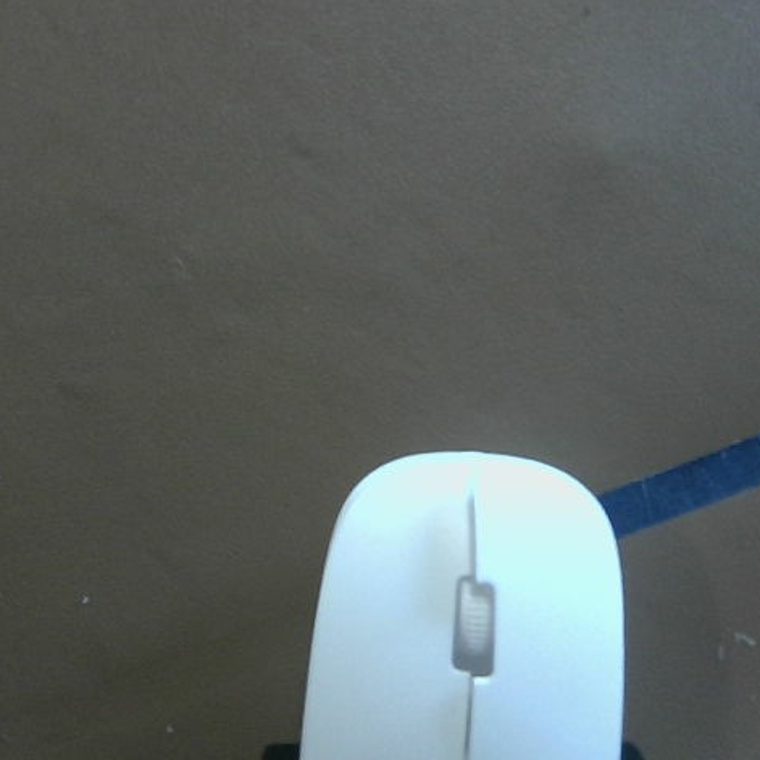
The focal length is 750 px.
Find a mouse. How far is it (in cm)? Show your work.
Position in the image: (467, 639)
Opposite edges: (318, 605), (622, 605)
Apparent size = 622 - 318 = 304 px
Physical size ≈ 4.9 cm
Distance from the camera = focal length × physical size / apparent size = 750 × 4.9 / 304 = 12.1 cm
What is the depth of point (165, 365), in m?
0.152
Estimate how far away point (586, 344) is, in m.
0.152
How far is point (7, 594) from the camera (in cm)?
15.3
